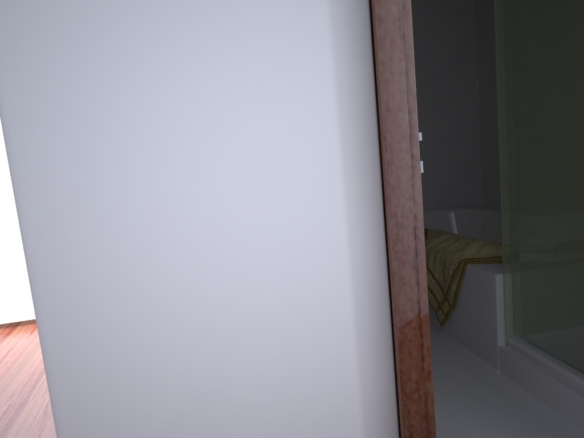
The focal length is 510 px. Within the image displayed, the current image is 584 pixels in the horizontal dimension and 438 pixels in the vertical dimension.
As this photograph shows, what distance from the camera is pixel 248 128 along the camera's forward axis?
104 cm

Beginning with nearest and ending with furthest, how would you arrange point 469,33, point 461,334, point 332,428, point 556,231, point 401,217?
point 401,217 < point 332,428 < point 556,231 < point 461,334 < point 469,33

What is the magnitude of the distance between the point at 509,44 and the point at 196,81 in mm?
1523

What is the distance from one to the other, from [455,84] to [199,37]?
3.36 meters

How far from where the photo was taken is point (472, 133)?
4018mm

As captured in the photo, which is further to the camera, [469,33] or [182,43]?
[469,33]

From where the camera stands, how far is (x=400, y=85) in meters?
1.04

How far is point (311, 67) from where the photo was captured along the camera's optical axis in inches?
41.3

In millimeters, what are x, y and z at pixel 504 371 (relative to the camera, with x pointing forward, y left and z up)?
(2230, -937, -673)

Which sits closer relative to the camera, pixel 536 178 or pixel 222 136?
pixel 222 136

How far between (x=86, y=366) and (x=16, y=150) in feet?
1.47

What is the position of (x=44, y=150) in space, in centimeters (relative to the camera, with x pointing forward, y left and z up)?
(97, 47, 13)

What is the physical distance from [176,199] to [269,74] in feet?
1.04

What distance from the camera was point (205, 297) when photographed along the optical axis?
3.49 feet

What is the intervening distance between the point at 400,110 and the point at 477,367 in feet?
5.57

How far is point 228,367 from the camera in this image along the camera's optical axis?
3.59 ft

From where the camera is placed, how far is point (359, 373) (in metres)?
1.16

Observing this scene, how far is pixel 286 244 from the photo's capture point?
109cm

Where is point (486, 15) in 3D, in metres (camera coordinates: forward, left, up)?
(3.75, -1.44, 1.51)

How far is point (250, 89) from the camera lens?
1.03 meters

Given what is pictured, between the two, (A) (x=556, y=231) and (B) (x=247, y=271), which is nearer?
(B) (x=247, y=271)

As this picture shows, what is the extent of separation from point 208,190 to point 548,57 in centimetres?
144

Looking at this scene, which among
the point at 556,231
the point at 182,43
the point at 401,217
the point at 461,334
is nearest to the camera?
the point at 182,43
